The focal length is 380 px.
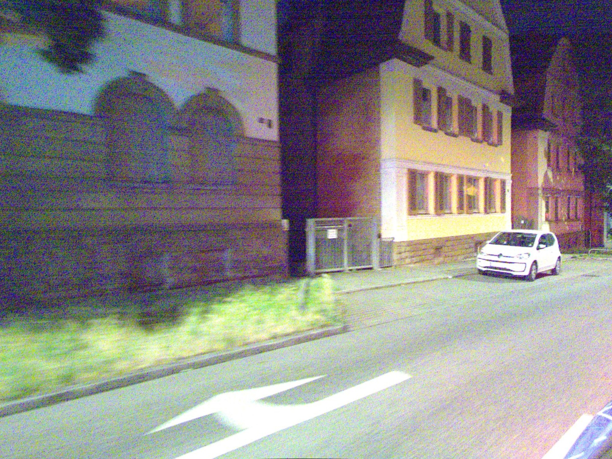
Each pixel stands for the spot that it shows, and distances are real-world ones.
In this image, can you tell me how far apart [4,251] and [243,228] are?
431 cm

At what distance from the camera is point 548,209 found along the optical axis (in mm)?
22153

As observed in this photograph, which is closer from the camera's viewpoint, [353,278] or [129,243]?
[129,243]

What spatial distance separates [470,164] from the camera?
1571 cm

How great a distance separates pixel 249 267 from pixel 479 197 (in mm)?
12354

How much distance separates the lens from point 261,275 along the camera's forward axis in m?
9.13

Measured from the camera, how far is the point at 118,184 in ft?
23.0

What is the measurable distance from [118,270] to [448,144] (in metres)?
12.4

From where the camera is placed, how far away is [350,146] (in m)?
14.1

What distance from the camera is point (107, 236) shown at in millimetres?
6831

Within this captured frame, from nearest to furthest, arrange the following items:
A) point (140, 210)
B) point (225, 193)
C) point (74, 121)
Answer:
1. point (74, 121)
2. point (140, 210)
3. point (225, 193)

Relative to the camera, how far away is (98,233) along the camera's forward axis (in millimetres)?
6768

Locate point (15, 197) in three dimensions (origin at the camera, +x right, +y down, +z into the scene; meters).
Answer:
(-4.62, -0.50, 6.02)

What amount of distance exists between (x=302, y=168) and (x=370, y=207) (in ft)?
13.3

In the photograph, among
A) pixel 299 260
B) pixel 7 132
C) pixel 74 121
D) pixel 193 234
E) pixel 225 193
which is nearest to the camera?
pixel 7 132

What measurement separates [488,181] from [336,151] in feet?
23.8

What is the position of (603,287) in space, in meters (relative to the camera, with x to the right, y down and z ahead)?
(7.88, 1.46, 10.11)

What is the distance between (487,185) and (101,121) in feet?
50.4

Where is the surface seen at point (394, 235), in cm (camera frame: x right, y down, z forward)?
(297, 19, 1266)

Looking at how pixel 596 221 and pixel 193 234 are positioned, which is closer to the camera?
pixel 193 234

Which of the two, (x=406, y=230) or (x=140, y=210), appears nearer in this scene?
(x=140, y=210)

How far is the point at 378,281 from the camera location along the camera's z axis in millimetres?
9583

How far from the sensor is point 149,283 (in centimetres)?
752
